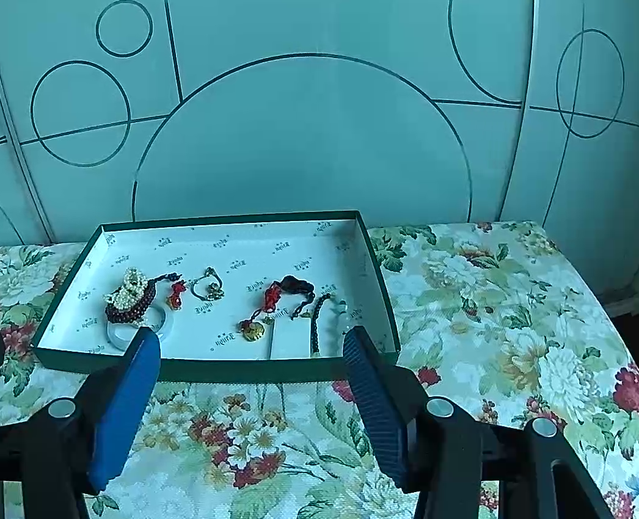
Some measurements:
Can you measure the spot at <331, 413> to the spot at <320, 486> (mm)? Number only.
65

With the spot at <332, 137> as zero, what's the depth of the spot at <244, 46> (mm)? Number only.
-84

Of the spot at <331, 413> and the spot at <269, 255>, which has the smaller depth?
spot at <331, 413>

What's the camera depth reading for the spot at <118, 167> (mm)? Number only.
440

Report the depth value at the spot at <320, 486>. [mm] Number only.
237

